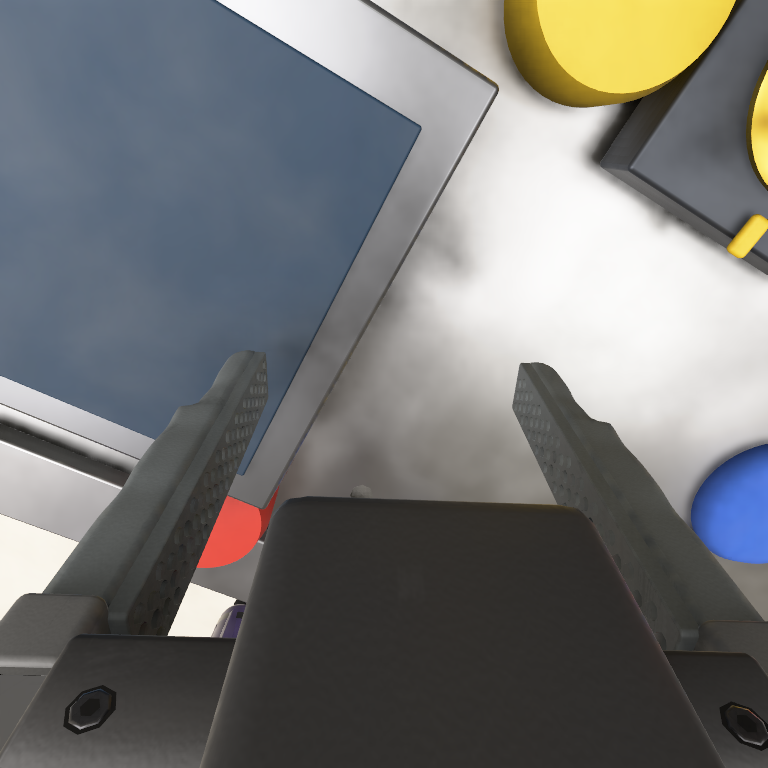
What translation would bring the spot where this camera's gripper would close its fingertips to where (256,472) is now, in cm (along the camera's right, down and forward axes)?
(-5.5, 3.7, 4.3)

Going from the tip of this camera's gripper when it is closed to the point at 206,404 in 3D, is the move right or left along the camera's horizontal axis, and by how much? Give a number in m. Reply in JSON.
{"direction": "left", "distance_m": 0.047}

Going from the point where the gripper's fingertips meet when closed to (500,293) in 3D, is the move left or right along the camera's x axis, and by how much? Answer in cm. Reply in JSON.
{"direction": "right", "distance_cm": 5.2}

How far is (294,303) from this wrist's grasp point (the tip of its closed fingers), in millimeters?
43

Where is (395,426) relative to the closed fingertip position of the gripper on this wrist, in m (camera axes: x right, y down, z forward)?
(0.003, 0.024, 0.102)

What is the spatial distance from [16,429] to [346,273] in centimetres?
21.4

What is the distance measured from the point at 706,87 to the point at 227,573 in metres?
0.32

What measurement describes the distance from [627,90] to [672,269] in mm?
92

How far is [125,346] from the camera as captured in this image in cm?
18.4

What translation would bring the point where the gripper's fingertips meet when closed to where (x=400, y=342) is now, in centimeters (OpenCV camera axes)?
(0.5, -1.9, 8.2)

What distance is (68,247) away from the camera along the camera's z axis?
16.8 centimetres

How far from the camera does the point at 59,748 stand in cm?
4.9

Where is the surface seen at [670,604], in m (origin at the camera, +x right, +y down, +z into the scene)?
(0.045, 0.035, 0.081)

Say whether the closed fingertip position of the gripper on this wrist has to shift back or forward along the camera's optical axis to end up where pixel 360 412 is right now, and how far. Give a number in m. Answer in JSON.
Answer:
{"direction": "forward", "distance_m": 0.099}

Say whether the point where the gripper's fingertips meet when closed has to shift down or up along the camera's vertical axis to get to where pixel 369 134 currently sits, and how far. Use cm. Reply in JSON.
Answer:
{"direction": "up", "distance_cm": 7.2}

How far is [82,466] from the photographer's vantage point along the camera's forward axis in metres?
0.27

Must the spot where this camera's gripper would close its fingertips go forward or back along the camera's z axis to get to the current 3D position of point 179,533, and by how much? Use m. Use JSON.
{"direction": "back", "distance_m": 0.076}

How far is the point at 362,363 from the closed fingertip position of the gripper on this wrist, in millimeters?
88

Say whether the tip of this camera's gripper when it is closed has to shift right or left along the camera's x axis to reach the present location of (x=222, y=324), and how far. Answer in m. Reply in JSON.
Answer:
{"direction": "left", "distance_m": 0.059}

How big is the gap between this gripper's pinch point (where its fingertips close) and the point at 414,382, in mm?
92
